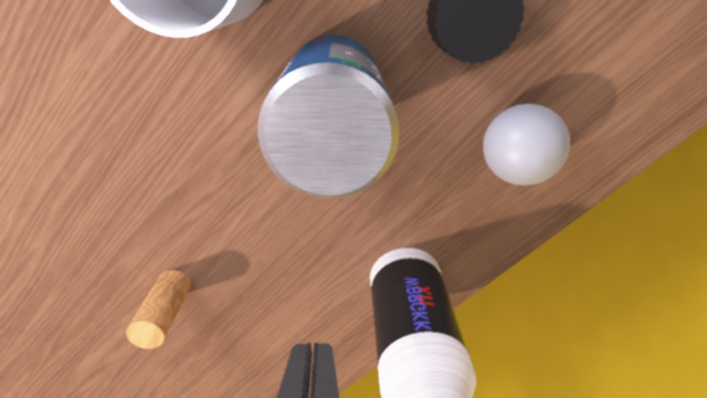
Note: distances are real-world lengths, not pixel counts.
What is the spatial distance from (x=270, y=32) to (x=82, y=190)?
200 mm

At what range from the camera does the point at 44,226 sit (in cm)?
34.8

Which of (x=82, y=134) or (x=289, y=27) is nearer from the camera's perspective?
(x=289, y=27)

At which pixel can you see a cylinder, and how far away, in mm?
(159, 310), 329 mm

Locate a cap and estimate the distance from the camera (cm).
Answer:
(474, 27), 25.5 cm

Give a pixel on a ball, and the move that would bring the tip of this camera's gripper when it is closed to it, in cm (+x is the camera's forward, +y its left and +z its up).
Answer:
(526, 144), offset (13.2, -12.5, 8.4)

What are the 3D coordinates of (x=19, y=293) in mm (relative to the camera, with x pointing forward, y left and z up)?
(380, 306, -86)

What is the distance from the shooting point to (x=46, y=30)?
27.9 centimetres

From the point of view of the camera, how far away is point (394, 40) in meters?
0.287

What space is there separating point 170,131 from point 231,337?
21.3 cm

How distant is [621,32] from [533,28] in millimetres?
62

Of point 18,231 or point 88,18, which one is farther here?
point 18,231

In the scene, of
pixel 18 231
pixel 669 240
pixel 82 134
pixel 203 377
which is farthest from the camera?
pixel 669 240

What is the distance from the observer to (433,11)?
0.852ft

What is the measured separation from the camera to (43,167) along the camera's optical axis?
0.324 m

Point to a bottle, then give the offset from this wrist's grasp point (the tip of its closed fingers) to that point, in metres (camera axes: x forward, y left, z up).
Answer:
(418, 330), offset (0.145, -0.057, -0.040)

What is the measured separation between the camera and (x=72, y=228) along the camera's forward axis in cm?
35.0

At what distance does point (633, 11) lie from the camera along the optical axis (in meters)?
0.282

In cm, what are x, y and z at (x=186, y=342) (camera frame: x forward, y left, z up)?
(41.2, 16.6, -14.2)

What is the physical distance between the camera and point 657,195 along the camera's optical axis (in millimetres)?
642

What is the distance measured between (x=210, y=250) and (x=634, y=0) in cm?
37.0

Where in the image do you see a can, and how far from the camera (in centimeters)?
(329,121), 18.7 centimeters
